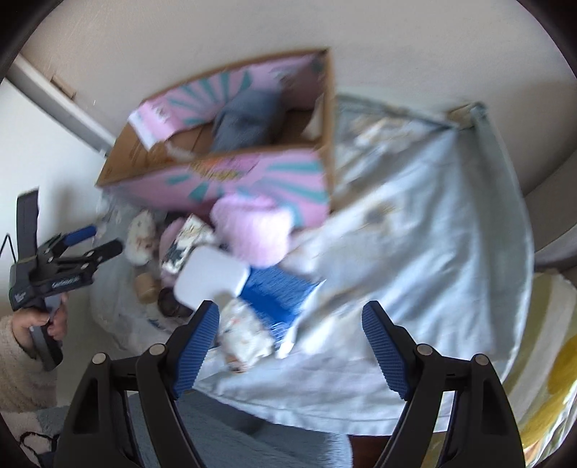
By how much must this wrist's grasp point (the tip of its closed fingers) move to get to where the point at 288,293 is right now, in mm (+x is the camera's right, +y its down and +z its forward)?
(-1, 4, 53)

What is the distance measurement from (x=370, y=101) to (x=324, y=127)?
16.3cm

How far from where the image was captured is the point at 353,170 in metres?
0.223

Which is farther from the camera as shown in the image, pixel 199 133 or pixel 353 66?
pixel 199 133

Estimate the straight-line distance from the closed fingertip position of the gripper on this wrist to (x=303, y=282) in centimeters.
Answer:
5.6

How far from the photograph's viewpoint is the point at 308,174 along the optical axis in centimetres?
15.3

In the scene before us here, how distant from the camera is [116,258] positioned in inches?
11.23

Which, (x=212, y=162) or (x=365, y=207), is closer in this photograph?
(x=212, y=162)

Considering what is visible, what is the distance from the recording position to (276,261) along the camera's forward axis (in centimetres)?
19.5

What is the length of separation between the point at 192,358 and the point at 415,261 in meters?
0.189

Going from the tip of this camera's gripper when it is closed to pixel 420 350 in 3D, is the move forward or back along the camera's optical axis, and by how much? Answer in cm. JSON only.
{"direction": "back", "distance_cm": 6.2}

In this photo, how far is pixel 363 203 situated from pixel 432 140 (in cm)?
13.3

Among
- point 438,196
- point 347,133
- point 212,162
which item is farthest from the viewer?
point 347,133

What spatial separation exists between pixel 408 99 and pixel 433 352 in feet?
0.941

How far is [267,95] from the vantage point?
21.9 cm

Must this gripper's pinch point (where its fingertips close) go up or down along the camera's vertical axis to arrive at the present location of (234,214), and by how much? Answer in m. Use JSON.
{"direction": "up", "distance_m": 0.062}

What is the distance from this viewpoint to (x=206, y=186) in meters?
0.186

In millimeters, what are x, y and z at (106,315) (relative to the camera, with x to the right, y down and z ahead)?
(-305, 120, 263)

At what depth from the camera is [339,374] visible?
169mm

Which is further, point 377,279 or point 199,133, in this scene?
point 199,133

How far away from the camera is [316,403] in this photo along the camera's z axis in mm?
163

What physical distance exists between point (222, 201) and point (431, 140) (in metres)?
0.250

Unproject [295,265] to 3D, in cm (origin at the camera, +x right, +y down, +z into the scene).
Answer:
(0.6, 2.0, 20.7)

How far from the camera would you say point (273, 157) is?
139mm

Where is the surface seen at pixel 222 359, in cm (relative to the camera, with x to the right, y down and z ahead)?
(-6.7, 11.7, 19.7)

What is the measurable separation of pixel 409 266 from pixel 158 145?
366mm

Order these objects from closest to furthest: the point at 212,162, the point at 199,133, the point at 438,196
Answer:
the point at 212,162
the point at 438,196
the point at 199,133
